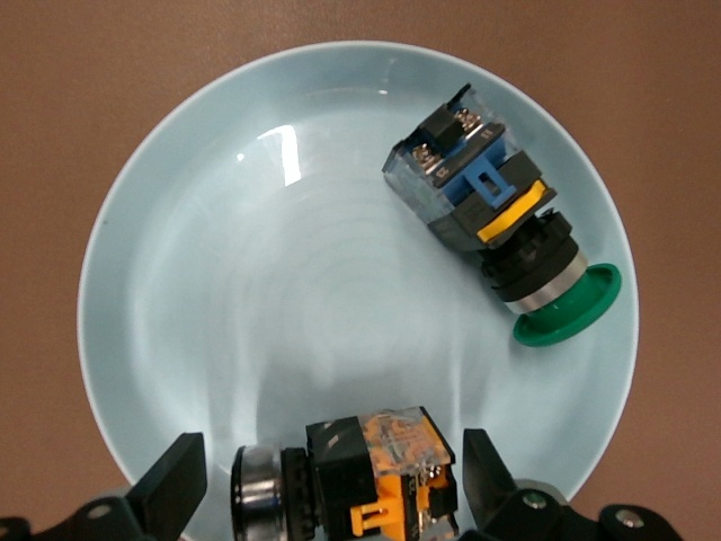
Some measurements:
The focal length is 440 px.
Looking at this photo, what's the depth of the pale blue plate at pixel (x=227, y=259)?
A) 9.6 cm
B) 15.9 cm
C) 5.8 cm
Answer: B) 15.9 cm
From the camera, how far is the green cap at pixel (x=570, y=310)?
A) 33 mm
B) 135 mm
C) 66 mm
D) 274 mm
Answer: B) 135 mm
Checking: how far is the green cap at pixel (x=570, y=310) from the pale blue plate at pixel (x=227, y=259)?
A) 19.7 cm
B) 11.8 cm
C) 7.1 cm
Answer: B) 11.8 cm
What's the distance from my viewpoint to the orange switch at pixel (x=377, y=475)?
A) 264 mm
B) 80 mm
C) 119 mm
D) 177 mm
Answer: C) 119 mm
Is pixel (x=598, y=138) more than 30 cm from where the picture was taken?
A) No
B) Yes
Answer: A) No
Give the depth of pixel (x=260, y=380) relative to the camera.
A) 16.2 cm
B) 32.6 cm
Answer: A) 16.2 cm
